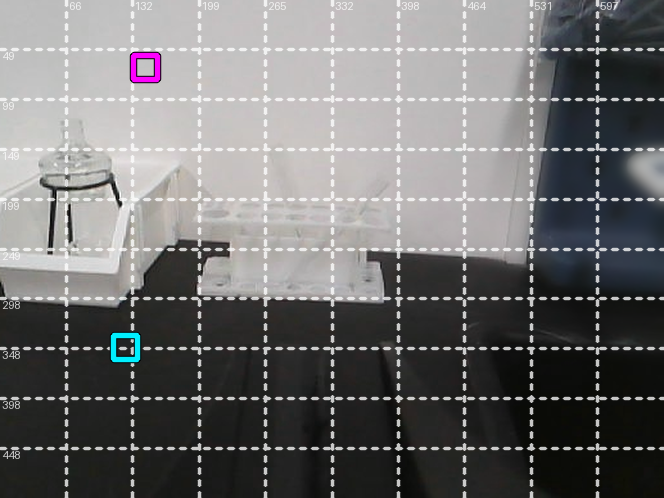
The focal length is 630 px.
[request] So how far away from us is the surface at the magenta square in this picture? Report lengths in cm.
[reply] Around 80.9 cm
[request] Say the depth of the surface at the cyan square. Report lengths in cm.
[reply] Around 63.3 cm
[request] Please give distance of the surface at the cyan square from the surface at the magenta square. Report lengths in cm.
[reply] Around 37.8 cm
